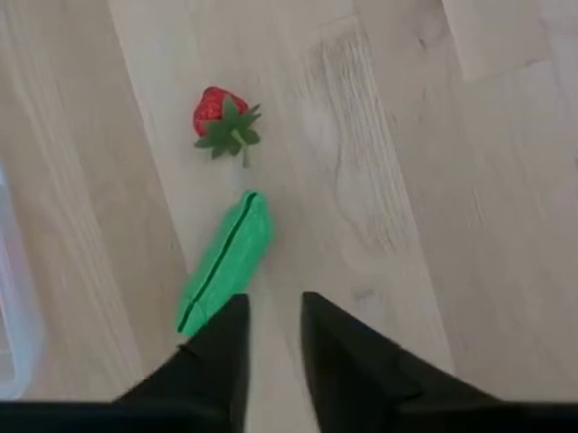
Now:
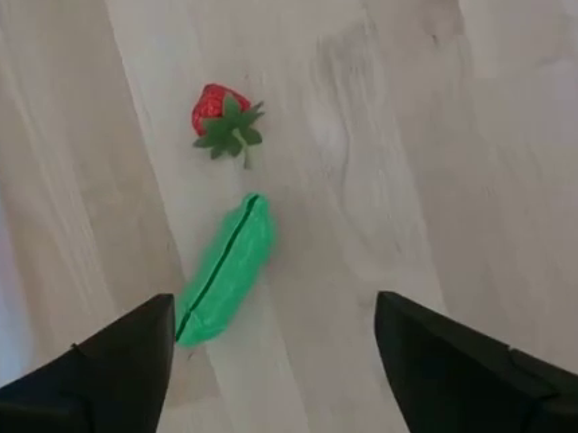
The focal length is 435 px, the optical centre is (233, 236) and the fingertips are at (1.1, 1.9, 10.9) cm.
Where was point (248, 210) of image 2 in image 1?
[246, 207]
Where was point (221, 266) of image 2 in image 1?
[221, 262]
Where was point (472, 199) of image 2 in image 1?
[461, 198]
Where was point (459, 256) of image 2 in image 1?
[448, 251]
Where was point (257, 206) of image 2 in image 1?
[255, 203]
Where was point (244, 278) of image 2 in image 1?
[243, 272]
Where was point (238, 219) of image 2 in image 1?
[237, 216]
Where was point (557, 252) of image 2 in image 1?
[541, 249]
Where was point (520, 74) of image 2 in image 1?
[503, 76]
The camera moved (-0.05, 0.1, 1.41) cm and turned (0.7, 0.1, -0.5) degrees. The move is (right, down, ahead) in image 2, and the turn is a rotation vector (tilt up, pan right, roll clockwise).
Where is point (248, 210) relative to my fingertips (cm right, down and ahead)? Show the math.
In image 1: (246, 207)
Lens distortion: small
With the camera's turn undone = (246, 207) rotated by (-0.7, -0.1, 0.5) degrees = (245, 212)
Shift in x = 245 - 248 = -3 px, too small to triangulate
Estimated depth ≈ 23.5 cm
Right of the camera = (x - centre x) × depth / focal length = (248 - 233) × 23.5 / 435 = 0.8 cm
Down from the camera = (y - centre y) × depth / focal length = (210 - 236) × 23.5 / 435 = -1.4 cm
Offset = (right, down, depth) - fingertips = (0.8, -1.4, 23.5) - (1.1, 1.9, 10.9) = (-0.3, -3.3, 12.6) cm
Between the fingers? no
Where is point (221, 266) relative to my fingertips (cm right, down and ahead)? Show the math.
In image 1: (221, 262)
Lens distortion: small
With the camera's turn undone = (221, 262) rotated by (-0.7, -0.1, 0.5) degrees = (220, 267)
Shift in x = 220 - 221 = -1 px, too small to triangulate
Estimated depth ≈ 23.7 cm
Right of the camera = (x - centre x) × depth / focal length = (221 - 233) × 23.7 / 435 = -0.7 cm
Down from the camera = (y - centre y) × depth / focal length = (266 - 236) × 23.7 / 435 = 1.6 cm
Offset = (right, down, depth) - fingertips = (-0.7, 1.6, 23.7) - (1.1, 1.9, 10.9) = (-1.8, -0.3, 12.8) cm
Between the fingers? no
